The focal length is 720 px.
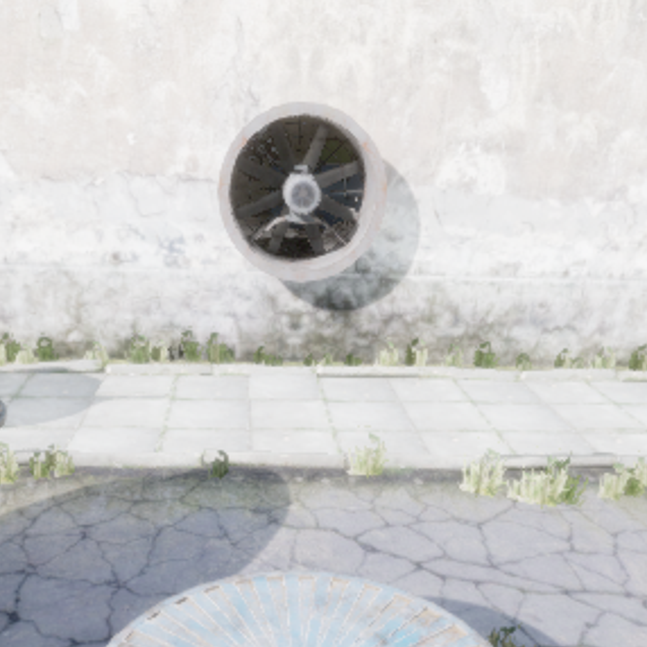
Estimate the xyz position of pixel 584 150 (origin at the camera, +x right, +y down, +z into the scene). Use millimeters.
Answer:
(3625, -2285, 10893)

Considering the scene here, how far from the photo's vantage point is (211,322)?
10.9 metres

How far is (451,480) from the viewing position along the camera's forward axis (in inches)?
292

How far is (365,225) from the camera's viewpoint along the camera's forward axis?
34.2 ft

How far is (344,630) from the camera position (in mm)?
3610

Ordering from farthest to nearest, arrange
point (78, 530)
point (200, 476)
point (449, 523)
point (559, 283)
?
point (559, 283)
point (200, 476)
point (449, 523)
point (78, 530)

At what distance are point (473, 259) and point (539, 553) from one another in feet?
18.9

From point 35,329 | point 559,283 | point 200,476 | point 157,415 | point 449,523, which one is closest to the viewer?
point 449,523

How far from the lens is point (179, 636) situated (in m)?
3.46

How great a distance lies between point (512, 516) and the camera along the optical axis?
6.72 metres

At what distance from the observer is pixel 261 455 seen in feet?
24.5

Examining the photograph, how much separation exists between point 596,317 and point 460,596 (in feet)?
23.6

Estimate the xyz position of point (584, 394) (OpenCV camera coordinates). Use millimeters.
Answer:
(3677, 1076, 10351)

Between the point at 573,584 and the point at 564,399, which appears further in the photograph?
the point at 564,399

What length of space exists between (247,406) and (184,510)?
283 centimetres

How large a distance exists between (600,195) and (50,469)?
27.7 feet

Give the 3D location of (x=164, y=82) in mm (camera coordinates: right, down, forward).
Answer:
(-2092, -3009, 10088)

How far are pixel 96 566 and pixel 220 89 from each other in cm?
679

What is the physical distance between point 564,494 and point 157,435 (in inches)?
174

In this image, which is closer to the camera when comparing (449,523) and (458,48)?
(449,523)

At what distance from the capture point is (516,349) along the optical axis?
11.5 meters

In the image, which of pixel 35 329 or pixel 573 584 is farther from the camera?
pixel 35 329

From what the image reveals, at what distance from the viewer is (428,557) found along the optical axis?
5.93 meters
